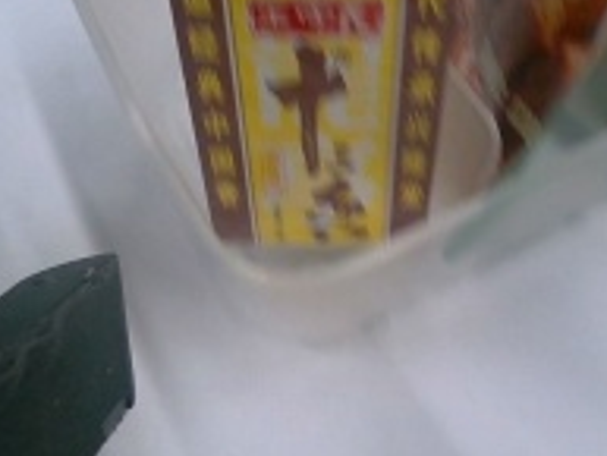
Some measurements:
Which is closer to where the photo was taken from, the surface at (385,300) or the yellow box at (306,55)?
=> The yellow box at (306,55).
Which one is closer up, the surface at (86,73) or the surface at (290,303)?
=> The surface at (290,303).
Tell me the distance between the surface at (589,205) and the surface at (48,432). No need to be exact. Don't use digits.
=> One hundred eighty-six millimetres.
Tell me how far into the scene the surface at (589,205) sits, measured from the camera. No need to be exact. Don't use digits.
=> Two hundred fourteen millimetres.
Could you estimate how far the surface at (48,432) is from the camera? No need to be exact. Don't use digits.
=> Seventy-three millimetres.
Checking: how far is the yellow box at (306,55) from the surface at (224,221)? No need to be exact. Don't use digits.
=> Fifty-four millimetres.
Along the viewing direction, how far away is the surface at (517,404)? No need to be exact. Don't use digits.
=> One hundred eighty-four millimetres.
